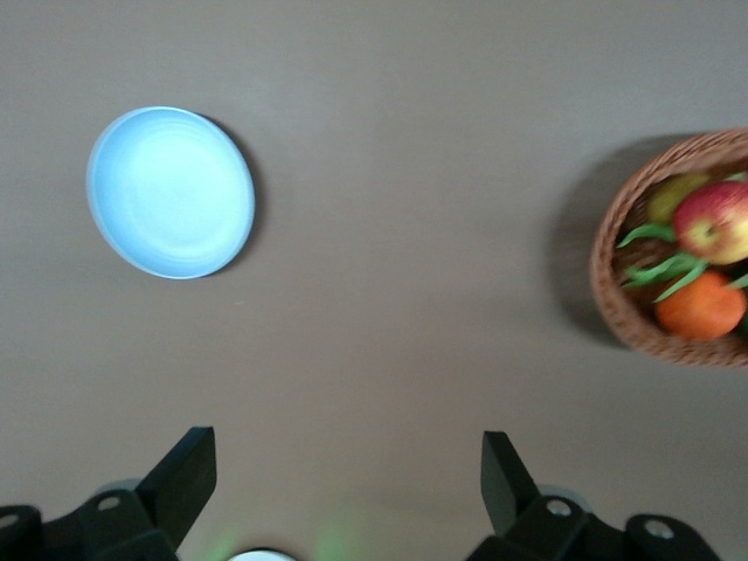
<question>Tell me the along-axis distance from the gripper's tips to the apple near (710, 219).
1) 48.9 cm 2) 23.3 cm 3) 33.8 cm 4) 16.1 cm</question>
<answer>2)</answer>
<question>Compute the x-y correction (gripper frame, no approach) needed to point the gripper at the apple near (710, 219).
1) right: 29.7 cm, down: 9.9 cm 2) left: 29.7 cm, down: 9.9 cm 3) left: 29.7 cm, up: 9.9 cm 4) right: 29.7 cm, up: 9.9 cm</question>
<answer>4)</answer>
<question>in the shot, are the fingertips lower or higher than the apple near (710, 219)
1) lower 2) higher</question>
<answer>1)</answer>
